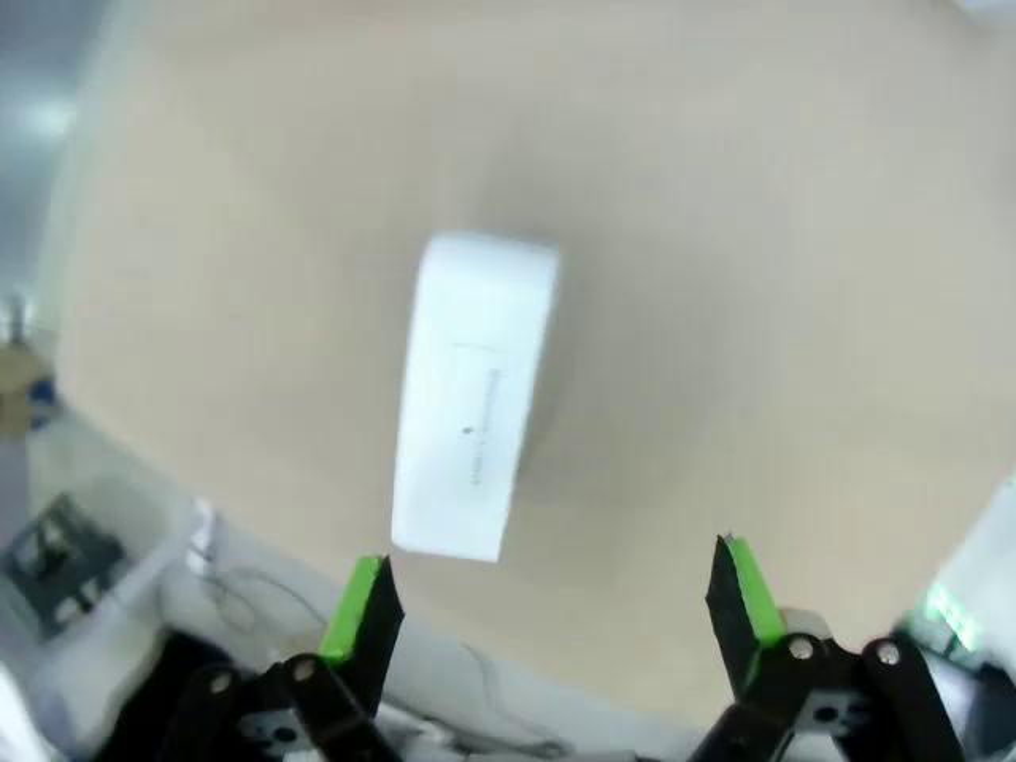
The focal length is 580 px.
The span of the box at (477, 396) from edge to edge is 50 millimetres.
